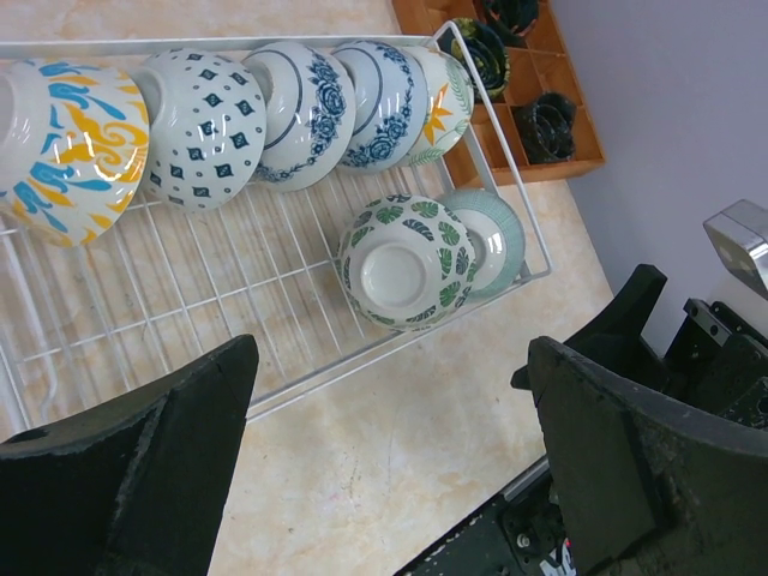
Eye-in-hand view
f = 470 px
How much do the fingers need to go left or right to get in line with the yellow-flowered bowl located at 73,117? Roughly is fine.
Left by 7 in.
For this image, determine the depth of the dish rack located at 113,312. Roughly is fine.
14 in.
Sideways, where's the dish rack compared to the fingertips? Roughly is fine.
Left by 9 in.
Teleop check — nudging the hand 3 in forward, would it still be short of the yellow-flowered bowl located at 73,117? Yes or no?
Yes.
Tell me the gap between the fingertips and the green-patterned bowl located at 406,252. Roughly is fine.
8 in.
